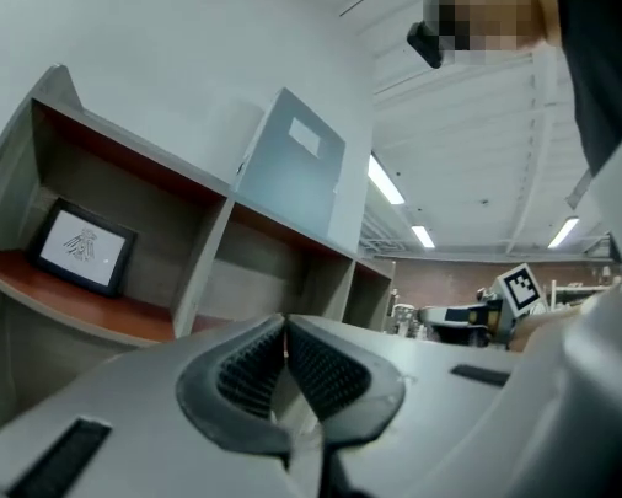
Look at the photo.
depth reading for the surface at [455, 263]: 14.8 feet
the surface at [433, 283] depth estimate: 15.8 feet
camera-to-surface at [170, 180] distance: 0.7 feet
